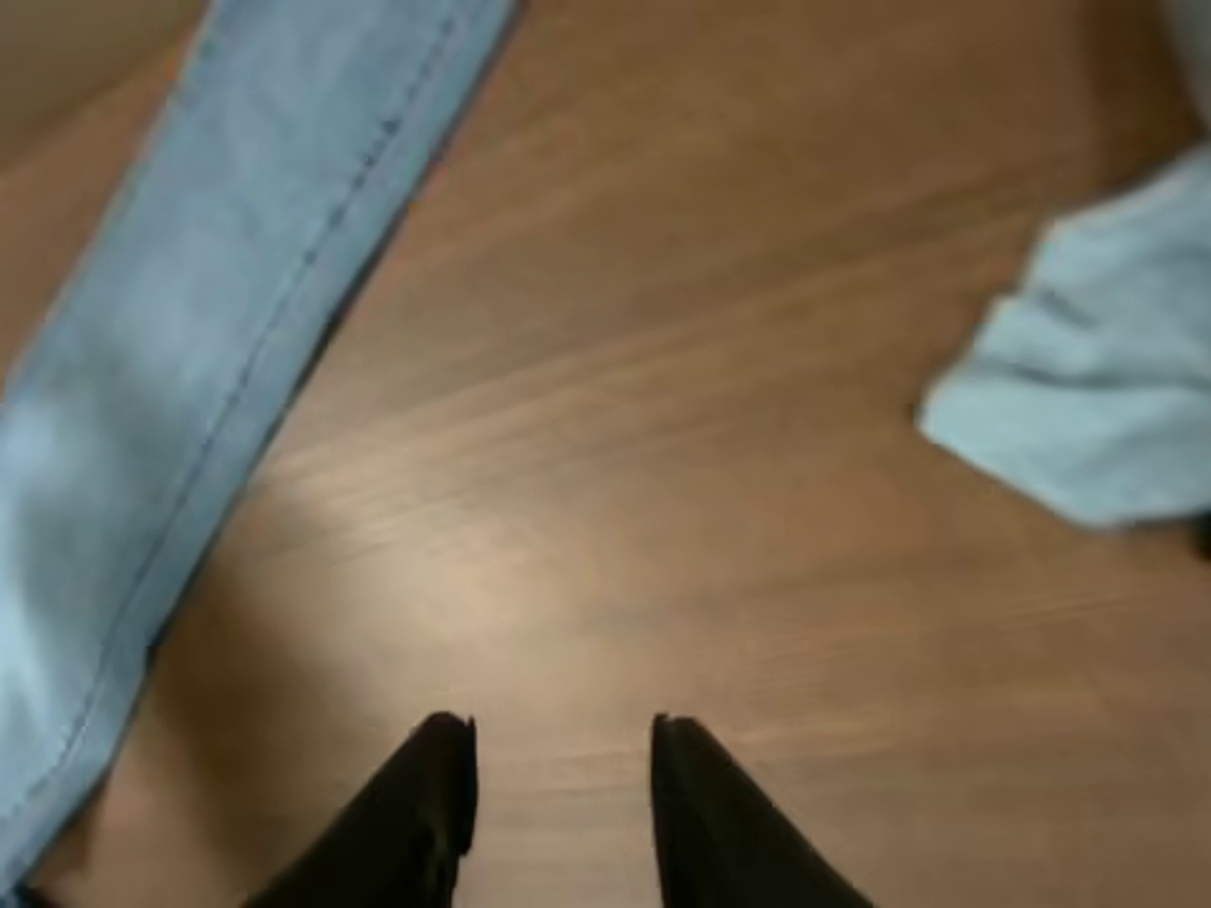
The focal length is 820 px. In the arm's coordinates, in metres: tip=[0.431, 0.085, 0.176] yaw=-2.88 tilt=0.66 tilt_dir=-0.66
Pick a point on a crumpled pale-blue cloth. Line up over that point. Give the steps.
Crumpled pale-blue cloth: at (1139, 407)
Going straight down, the gripper lands at: (811, 603)
Offset right in the picture: about 0.089 m
Offset up in the picture: about 0.058 m
Picture right, in the arm's axes = (cos(yaw), sin(yaw)) = (cos(-2.88), sin(-2.88)) = (-0.966, -0.259)
Picture up, in the arm's axes = (-sin(yaw), cos(yaw)) = (0.259, -0.966)
Move = offset right * picture right + offset up * picture up = 0.089 * (-0.966, -0.259) + 0.058 * (0.259, -0.966) = (-0.071, -0.079) m
New position = tip + move = (0.431, 0.085) + (-0.071, -0.079) = (0.360, 0.006) m
Distance to move = sqrt((-0.071)^2 + (-0.079)^2) = 0.106 m
Lined up before moving (within 0.02 m)? 0.106 >= 0.02, so no
